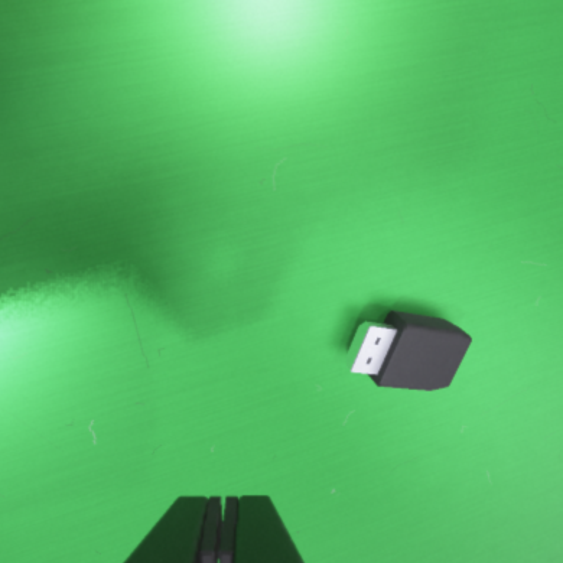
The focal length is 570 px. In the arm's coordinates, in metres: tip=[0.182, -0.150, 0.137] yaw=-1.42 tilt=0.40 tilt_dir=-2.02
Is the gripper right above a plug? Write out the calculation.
Plug: at (409, 351)
Where the gripper would land: (181, 387)
Error right in the image ≈ 0.060 m
Error up in the image ≈ 0.002 m
Image right, in the arm's axes = (cos(yaw), sin(yaw)) = (cos(-1.42), sin(-1.42)) = (0.150, -0.989)
Image up, in the arm's axes = (-sin(yaw), cos(yaw)) = (0.989, 0.150)
Move = error right × image right + error up × image up = 0.060 × (0.150, -0.989) + 0.002 × (0.989, 0.150) = (0.011, -0.059) m
Goal = tip + move = (0.182, -0.150) + (0.011, -0.059) = (0.193, -0.209) m
Length of the move = √(0.011² + (-0.059)²) = 0.060 m
Lined up (within 0.02 m)? 0.060 ≥ 0.02, so no
